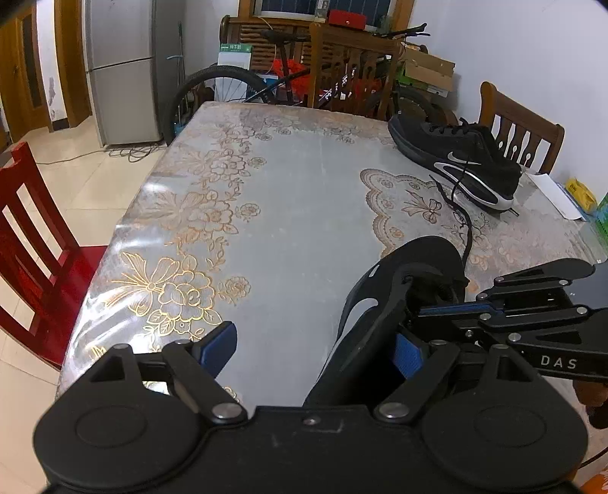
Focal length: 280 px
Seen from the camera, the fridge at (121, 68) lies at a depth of 1.167 meters.
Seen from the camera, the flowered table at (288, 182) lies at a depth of 0.392 meters.
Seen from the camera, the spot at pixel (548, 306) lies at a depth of 0.128 meters.
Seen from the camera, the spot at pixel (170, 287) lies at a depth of 0.259 meters.
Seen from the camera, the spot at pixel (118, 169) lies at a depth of 1.482 meters.
